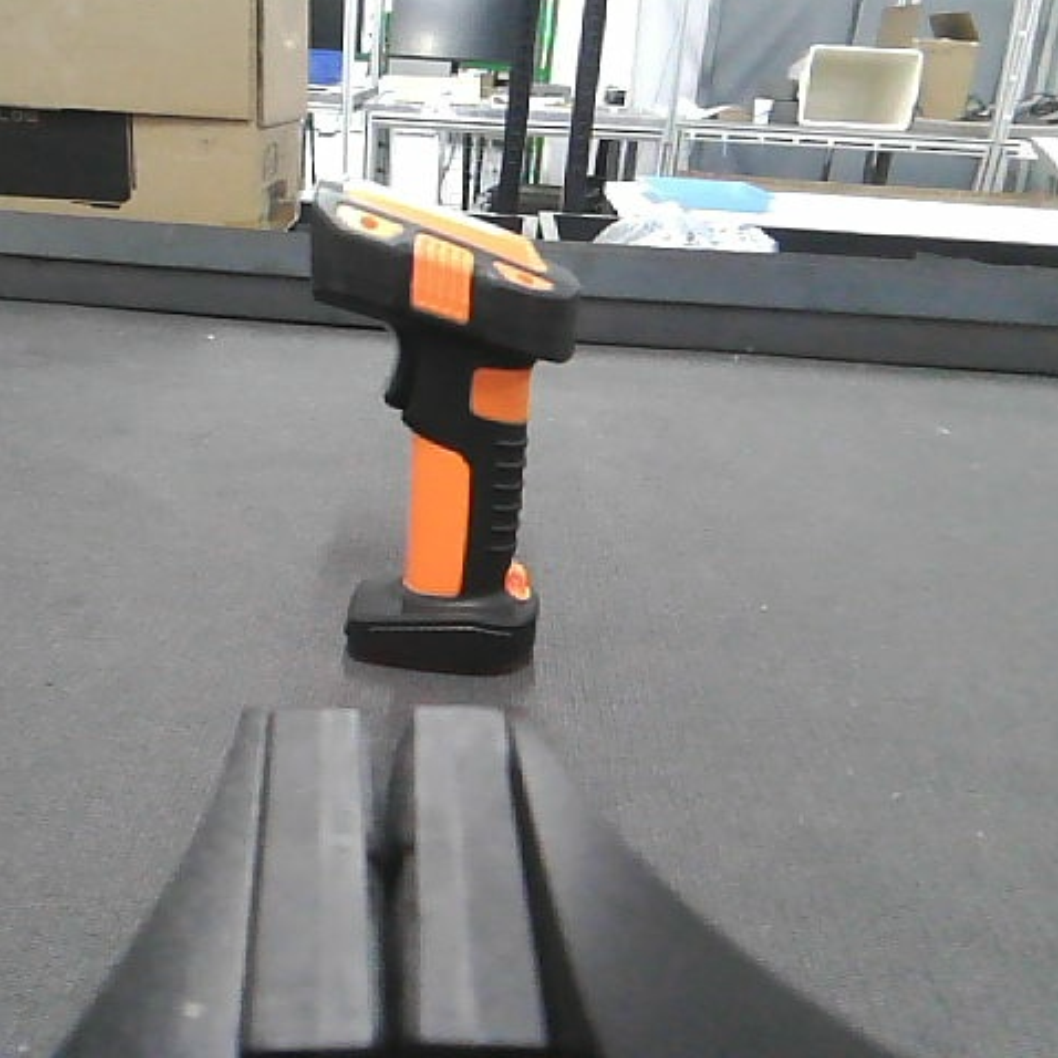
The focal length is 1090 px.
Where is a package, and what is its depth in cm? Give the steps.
Pixel: (180, 171)
Opposite edges: (9, 208), (15, 106)
Span in the image = √((15 - 9)² + (208 - 106)²) = 102 px
Physical span ≈ 8.7 cm
Distance = focal length · physical span / span in the image = 1090 · 8.7 / 102 = 93.0 cm
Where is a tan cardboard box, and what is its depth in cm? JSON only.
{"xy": [175, 56], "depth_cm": 91.0}
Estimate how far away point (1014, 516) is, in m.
0.62
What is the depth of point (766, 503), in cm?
62.4
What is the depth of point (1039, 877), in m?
0.35
